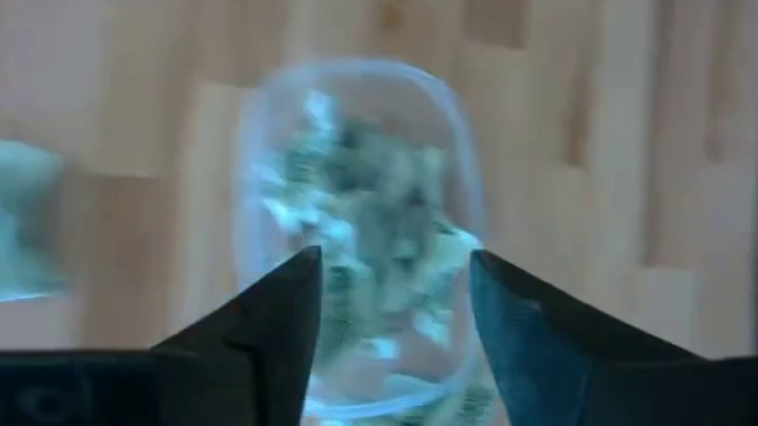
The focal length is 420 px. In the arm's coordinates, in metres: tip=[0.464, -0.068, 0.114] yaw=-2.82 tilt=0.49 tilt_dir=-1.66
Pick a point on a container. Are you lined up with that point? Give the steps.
Container: pixel (355, 221)
Going straight down, the gripper lands at: (345, 257)
Offset right in the picture ~ 0.006 m
Offset up in the picture ~ 0.017 m
Picture right, in the arm's axes = (cos(yaw), sin(yaw)) = (cos(-2.82), sin(-2.82)) = (-0.949, -0.316)
Picture up, in the arm's axes = (-sin(yaw), cos(yaw)) = (0.316, -0.949)
Move = offset right * picture right + offset up * picture up = 0.006 * (-0.949, -0.316) + 0.017 * (0.316, -0.949) = (0.000, -0.018) m
New position = tip + move = (0.464, -0.068) + (0.000, -0.018) = (0.464, -0.086) m
Distance to move = sqrt(0.000**2 + (-0.018)**2) = 0.018 m
Lined up (within 0.02 m)? 0.018 < 0.02, so yes
